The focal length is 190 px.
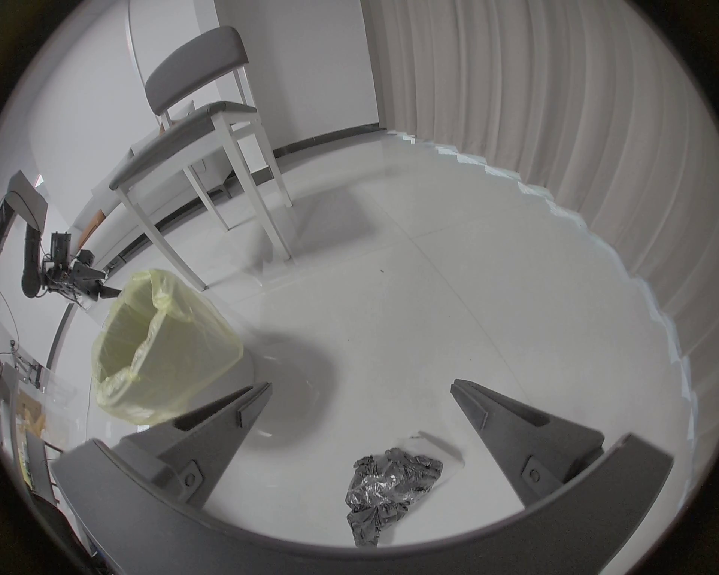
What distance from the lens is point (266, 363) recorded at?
37.1 centimetres

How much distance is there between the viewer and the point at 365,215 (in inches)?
25.68

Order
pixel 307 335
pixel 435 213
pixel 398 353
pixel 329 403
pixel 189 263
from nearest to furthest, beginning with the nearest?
pixel 329 403, pixel 398 353, pixel 307 335, pixel 435 213, pixel 189 263

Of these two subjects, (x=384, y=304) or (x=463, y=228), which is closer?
(x=384, y=304)

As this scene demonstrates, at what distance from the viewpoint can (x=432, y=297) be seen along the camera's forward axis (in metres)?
0.411

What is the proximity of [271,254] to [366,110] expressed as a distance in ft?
6.456

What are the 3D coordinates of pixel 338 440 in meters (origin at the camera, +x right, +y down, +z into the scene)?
(-0.034, 0.252, 0.267)

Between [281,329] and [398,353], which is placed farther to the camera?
[281,329]

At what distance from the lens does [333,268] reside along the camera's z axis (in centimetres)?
51.4

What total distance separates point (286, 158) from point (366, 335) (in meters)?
1.835

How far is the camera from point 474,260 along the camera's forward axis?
0.455 metres

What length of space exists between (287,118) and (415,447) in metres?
2.295

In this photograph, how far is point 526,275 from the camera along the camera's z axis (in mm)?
399

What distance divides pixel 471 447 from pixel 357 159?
139.8 centimetres

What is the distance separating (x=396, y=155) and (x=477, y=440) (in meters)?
1.376

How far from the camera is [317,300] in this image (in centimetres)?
45.6

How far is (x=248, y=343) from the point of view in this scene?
0.409 m

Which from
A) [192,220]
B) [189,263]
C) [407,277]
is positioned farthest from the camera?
[192,220]

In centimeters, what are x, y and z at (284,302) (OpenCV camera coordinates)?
(-18.7, 3.8, 46.7)

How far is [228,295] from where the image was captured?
0.521 metres

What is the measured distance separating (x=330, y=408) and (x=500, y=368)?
0.316 m

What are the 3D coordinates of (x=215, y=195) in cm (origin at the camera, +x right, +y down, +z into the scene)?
(-116.9, -74.0, 126.6)

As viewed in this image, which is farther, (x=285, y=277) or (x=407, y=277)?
(x=285, y=277)
